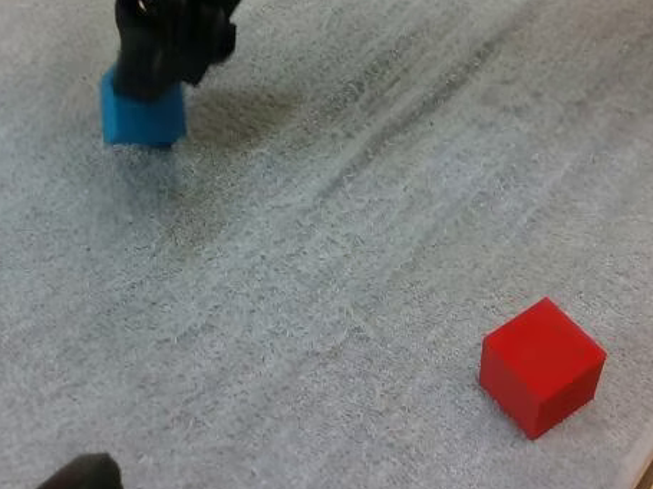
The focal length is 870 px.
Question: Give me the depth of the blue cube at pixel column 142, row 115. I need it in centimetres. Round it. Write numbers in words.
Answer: Fifty centimetres

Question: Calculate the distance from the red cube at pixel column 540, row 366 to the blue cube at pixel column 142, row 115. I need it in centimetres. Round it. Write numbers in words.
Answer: Twenty-six centimetres

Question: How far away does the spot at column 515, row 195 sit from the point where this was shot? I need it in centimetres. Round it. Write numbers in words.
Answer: Forty-nine centimetres

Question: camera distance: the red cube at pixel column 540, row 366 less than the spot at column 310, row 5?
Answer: Yes

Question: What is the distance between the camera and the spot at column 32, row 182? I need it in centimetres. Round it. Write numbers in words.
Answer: Fifty-three centimetres

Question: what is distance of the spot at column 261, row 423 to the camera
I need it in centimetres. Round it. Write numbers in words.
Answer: Forty-two centimetres

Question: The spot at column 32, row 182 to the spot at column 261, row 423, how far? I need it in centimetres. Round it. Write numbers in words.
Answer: Twenty-two centimetres

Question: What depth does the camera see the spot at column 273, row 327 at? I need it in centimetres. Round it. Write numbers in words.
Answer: Forty-five centimetres

